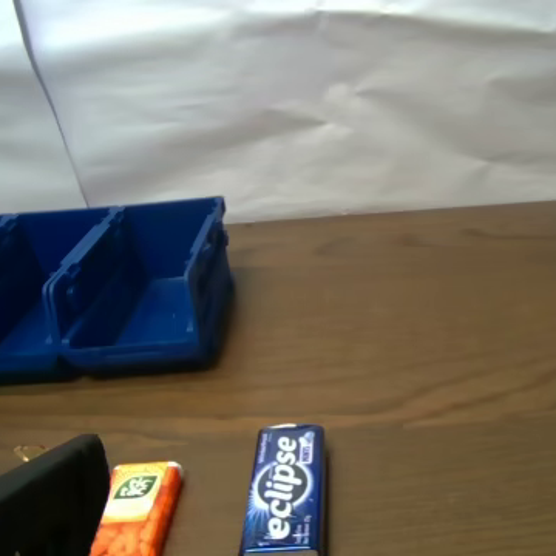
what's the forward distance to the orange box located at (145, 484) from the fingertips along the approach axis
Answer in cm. 11.5
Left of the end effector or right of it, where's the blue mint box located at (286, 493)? left
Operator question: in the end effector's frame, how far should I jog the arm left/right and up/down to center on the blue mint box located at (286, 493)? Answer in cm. 3.5 left and 14.3 down
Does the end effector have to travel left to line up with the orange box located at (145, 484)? yes
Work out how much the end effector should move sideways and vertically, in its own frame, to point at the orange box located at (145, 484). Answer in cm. 11.5 left and 15.4 down
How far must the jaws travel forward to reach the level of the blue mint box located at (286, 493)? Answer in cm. 10.2
